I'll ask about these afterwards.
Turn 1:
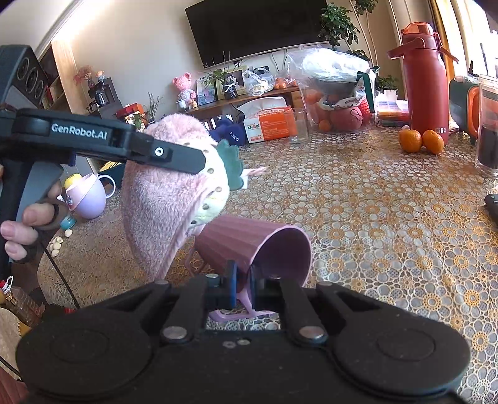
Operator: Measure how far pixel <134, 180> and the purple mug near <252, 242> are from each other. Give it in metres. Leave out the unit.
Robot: 0.092
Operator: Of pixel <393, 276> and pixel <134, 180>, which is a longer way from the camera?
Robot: pixel <393, 276>
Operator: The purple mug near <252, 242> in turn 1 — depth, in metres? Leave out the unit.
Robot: 0.150
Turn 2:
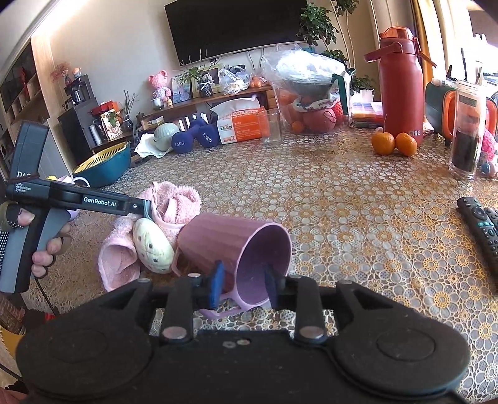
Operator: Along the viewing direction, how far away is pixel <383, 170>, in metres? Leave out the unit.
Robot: 0.353
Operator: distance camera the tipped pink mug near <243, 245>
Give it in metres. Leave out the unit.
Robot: 0.157
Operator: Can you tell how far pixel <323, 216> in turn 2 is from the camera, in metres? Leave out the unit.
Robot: 0.293
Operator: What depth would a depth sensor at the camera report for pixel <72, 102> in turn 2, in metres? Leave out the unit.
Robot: 1.971
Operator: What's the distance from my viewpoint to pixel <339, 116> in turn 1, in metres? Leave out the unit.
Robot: 0.497
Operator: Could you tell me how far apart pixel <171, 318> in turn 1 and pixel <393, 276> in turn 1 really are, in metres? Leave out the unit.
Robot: 0.207
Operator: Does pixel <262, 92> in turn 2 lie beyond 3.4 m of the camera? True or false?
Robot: false
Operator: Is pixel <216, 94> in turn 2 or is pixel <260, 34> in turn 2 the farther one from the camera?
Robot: pixel <216, 94> in turn 2
